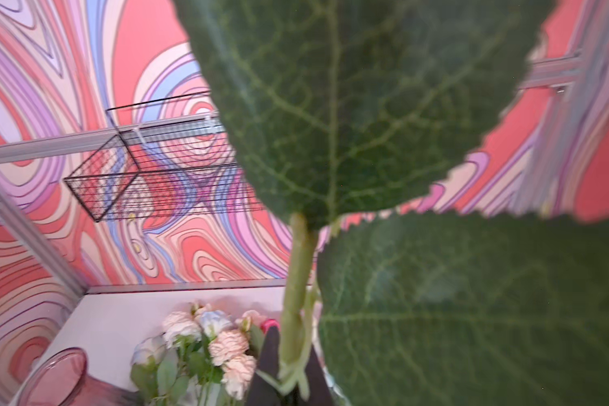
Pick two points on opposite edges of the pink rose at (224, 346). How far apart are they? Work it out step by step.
Actual size ≈ 7.5 cm
Opposite edges: (210, 354), (244, 336)
Size in pixels = √((244 - 210)² + (354 - 336)²) = 38 px
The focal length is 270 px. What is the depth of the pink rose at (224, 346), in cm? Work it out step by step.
Distance = focal length · actual size / size in pixels = 270 · 7.5 / 38 = 53.3 cm
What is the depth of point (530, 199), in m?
0.534
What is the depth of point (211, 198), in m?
0.660
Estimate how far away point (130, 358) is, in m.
0.663
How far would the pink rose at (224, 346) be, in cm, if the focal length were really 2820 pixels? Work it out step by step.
Distance = focal length · actual size / size in pixels = 2820 · 7.5 / 38 = 556.6 cm
